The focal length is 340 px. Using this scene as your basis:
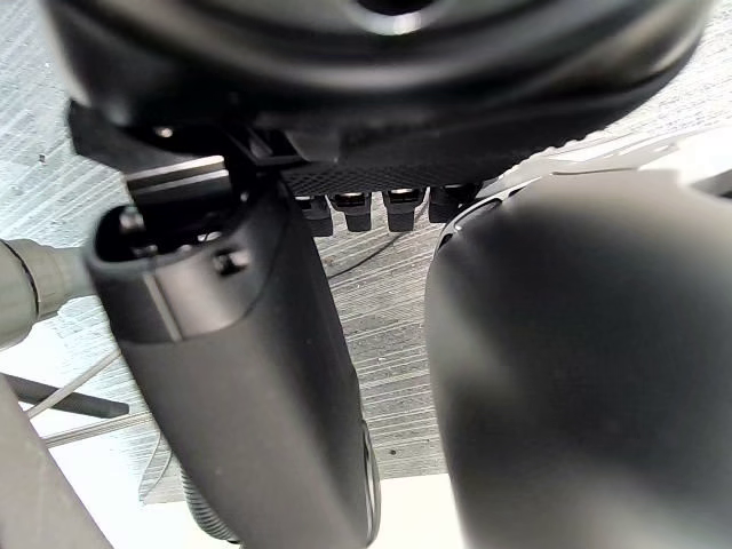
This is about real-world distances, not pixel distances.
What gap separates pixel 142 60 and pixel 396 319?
0.65 metres

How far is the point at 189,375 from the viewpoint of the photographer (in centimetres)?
5.2

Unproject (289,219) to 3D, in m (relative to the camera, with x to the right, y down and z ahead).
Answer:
(-0.016, -0.012, 0.067)

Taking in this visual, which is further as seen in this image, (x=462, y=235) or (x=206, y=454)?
(x=462, y=235)

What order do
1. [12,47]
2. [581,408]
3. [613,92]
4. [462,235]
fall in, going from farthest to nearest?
[12,47] > [462,235] > [581,408] > [613,92]

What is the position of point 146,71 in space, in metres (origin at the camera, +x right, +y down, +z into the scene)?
(-0.028, -0.026, 0.042)

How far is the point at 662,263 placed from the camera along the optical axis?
73 millimetres

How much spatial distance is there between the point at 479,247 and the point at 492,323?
30mm

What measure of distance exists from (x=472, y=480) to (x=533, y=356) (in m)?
0.04

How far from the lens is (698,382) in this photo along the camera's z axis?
8.4cm

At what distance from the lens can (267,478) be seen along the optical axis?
0.211 ft

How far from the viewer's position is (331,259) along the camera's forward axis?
0.67 metres

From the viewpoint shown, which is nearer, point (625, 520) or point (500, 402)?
point (625, 520)

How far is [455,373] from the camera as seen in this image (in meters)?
0.09

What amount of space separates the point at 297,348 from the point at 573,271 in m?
0.07

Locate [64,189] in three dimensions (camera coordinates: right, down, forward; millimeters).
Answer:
(-679, -200, 756)

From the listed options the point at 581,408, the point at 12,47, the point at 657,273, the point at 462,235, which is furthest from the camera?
the point at 12,47

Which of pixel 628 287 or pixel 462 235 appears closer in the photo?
pixel 628 287

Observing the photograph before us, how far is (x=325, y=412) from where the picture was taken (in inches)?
2.79

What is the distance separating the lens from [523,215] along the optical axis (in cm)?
11.3

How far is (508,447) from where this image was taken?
0.10 meters

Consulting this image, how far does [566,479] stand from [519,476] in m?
0.01

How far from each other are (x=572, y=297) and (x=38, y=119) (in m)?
1.06
